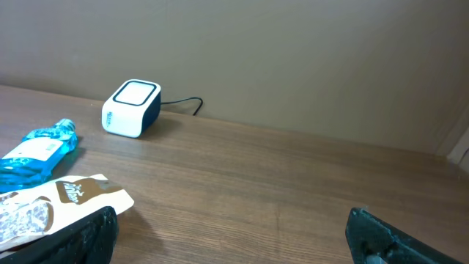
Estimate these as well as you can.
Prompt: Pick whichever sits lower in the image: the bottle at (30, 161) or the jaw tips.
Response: The jaw tips are lower in the image.

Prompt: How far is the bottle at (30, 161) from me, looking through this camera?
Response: That's 13.0 in.

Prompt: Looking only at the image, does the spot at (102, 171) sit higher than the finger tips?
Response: Yes.

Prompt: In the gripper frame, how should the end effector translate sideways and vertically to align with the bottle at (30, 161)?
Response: It's 11.2 in to the left and 4.1 in down in the gripper's frame.

